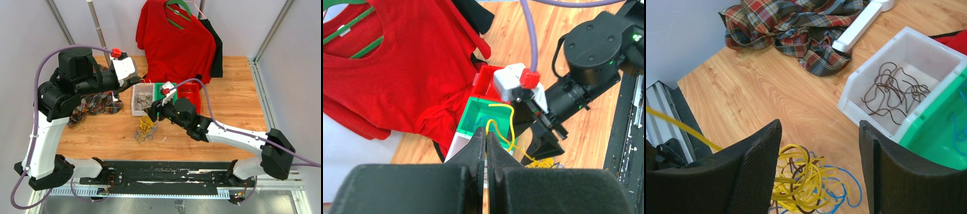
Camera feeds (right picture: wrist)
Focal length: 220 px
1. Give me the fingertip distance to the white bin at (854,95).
23.4 centimeters
